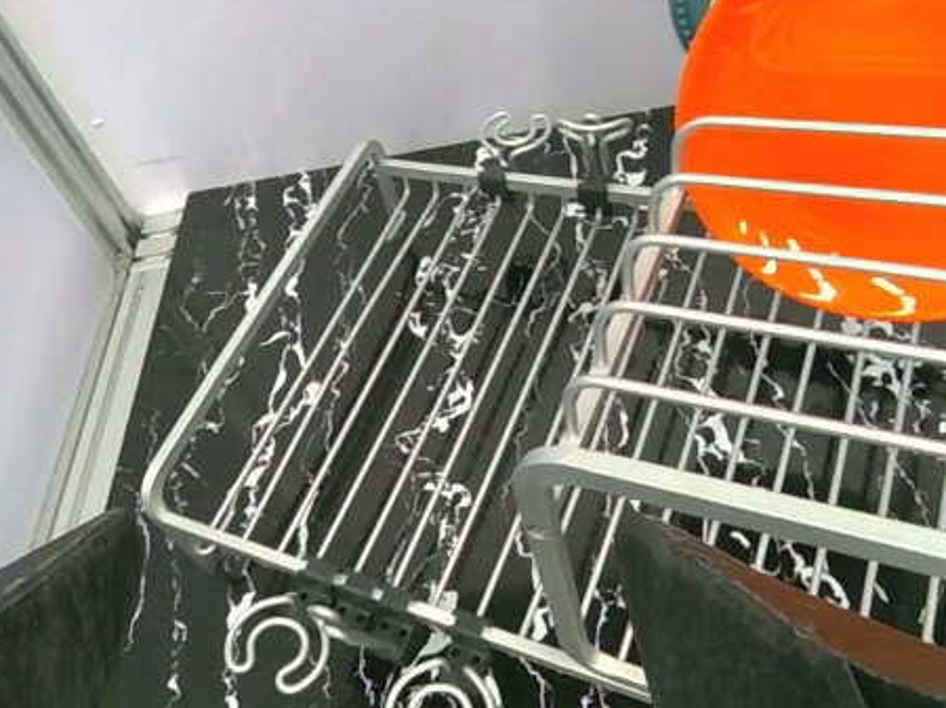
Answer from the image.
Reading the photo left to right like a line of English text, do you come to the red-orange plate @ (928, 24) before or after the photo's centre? After.
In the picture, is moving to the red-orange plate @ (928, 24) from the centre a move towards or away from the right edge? Towards.
